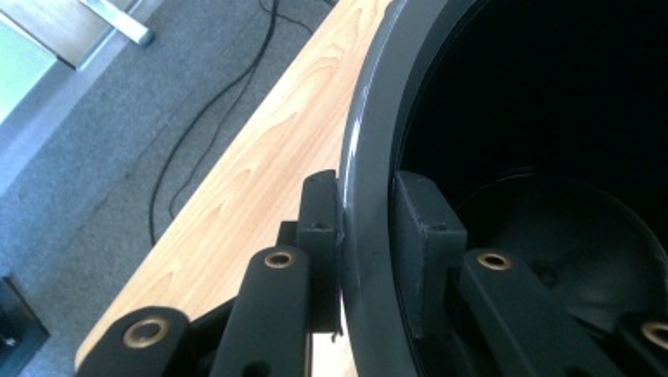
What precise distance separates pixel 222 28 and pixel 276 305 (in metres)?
1.455

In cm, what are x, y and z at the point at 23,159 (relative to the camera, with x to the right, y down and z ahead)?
(-115.5, -10.6, 137.7)

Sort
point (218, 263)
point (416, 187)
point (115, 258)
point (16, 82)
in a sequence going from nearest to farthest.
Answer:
point (416, 187) → point (218, 263) → point (115, 258) → point (16, 82)

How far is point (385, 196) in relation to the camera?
0.097 metres

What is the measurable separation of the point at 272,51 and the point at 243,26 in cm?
16.5

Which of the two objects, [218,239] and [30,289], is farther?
[30,289]

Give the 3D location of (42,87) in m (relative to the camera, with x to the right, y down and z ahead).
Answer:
(-1.081, -0.375, 1.372)

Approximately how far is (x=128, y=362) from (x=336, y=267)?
0.043 m

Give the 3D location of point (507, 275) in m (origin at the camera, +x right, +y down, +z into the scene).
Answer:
(0.031, 0.016, 0.067)

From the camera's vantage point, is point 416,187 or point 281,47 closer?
point 416,187

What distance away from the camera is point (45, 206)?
4.240 feet

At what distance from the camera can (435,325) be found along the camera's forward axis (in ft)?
0.265

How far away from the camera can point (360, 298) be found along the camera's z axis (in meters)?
0.089

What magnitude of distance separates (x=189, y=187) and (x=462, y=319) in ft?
3.997

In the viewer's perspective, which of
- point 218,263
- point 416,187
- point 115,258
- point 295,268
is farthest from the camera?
point 115,258

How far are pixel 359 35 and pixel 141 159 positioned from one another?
1.063 meters

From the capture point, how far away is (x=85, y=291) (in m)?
1.165

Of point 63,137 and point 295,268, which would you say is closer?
point 295,268

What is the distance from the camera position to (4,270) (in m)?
1.259

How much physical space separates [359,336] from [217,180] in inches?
14.92

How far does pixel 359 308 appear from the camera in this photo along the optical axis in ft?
0.291

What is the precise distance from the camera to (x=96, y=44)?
4.782 feet

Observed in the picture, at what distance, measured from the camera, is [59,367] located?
1113 mm
